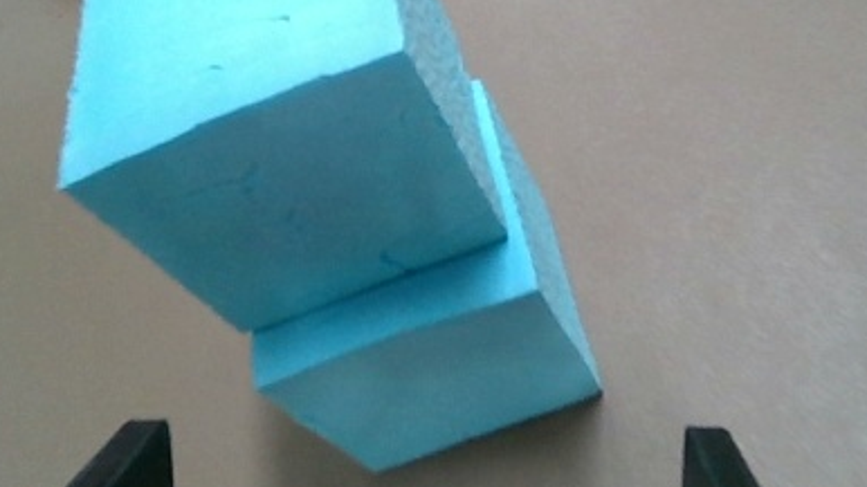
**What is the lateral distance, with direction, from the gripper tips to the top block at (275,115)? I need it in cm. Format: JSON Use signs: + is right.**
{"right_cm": -2.3}

